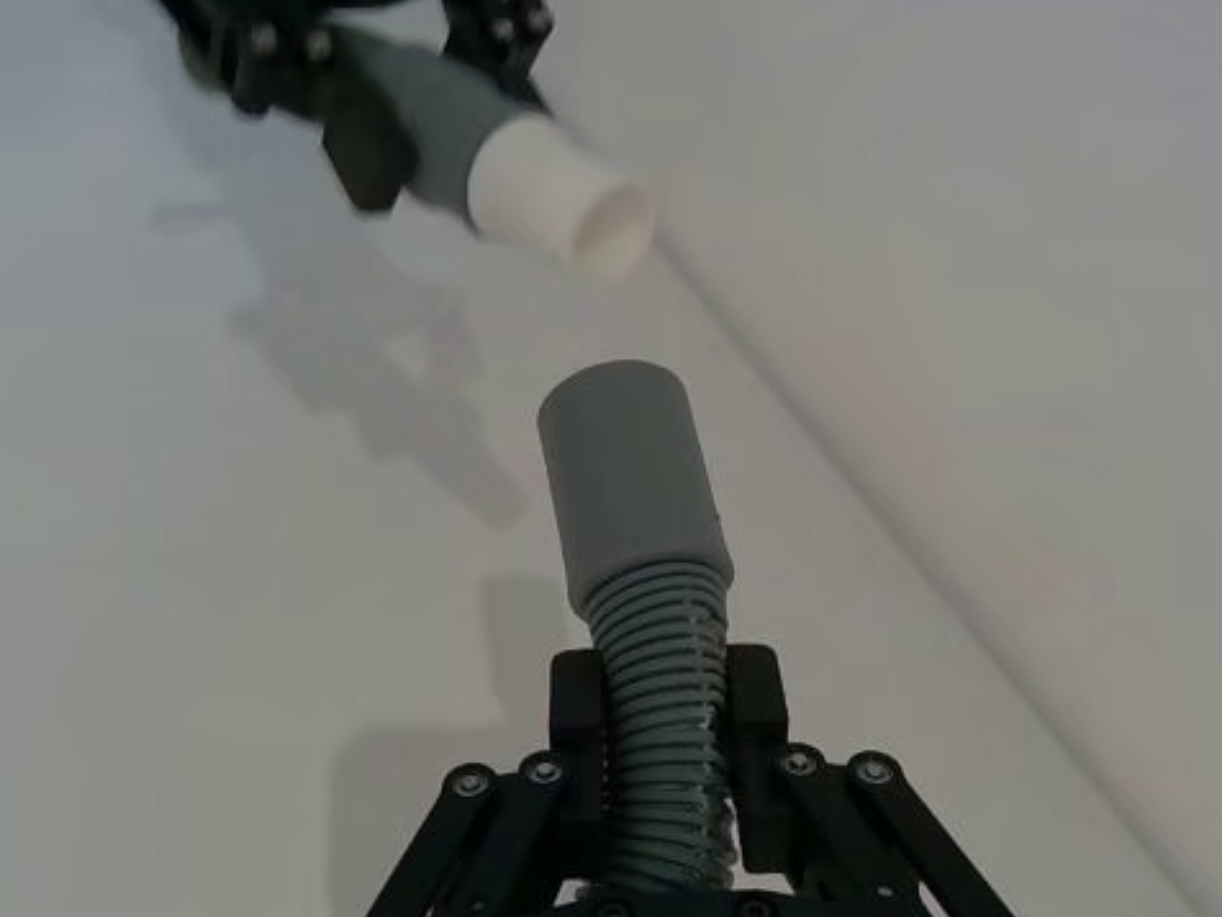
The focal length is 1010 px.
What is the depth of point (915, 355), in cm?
41.1
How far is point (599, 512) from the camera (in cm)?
16.8
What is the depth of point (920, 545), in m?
0.44
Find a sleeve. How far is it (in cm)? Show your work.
Pixel: (627, 468)
Opposite edges: (553, 496), (704, 467)
Span in the image = √((704 - 553)² + (496 - 467)²) = 154 px
Physical span ≈ 2.6 cm
Depth = focal length × physical span / span in the image = 1010 × 2.6 / 154 = 17.1 cm
